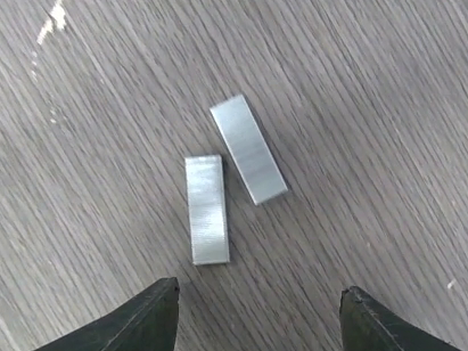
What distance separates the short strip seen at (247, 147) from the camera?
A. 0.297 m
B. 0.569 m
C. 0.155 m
C
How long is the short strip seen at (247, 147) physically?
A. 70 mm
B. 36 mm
B
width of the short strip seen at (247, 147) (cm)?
1.3 cm
